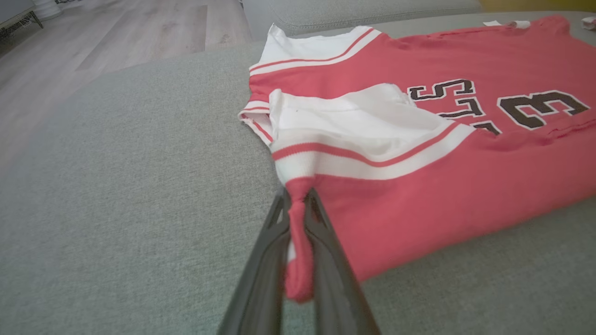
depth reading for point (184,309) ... 12.0 cm
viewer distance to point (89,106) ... 25.7 cm
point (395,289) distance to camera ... 12.1 cm
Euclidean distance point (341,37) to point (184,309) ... 30.3 cm
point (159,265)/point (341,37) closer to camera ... point (159,265)
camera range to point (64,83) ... 109.8 cm
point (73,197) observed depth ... 16.9 cm
